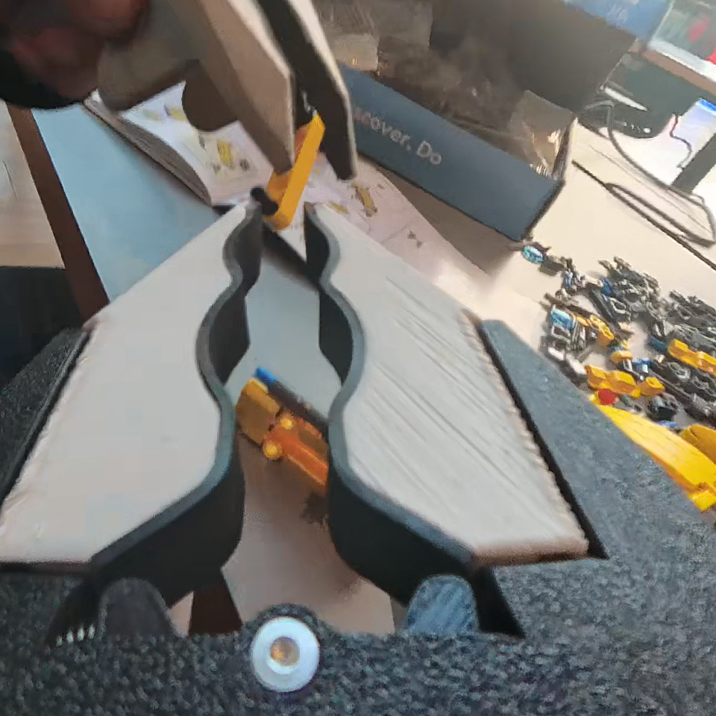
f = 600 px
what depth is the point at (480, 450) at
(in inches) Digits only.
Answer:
3.2
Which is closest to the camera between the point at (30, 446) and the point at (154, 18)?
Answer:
point at (30, 446)
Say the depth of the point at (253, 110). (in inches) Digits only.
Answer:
6.0
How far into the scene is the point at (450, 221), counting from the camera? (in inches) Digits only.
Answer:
17.8
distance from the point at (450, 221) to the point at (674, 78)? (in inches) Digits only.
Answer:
74.9
